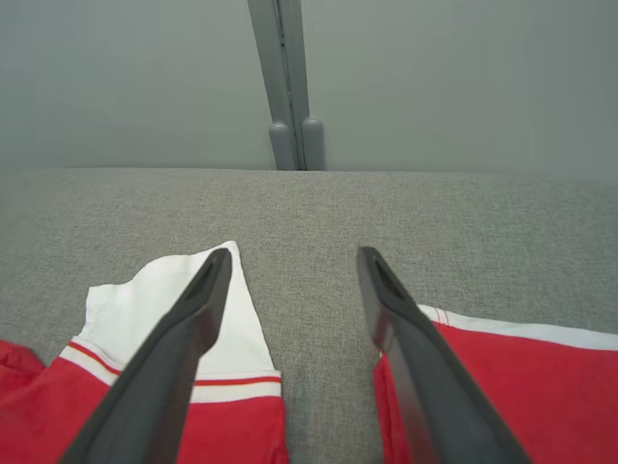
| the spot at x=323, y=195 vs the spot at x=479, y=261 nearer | the spot at x=479, y=261 |
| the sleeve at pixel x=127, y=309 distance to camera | 8.9 inches |
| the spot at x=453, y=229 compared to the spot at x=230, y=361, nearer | the spot at x=230, y=361 |
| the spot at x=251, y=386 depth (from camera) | 7.6 inches |
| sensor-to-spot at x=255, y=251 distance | 10.1 inches |
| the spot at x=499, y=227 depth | 10.4 inches |
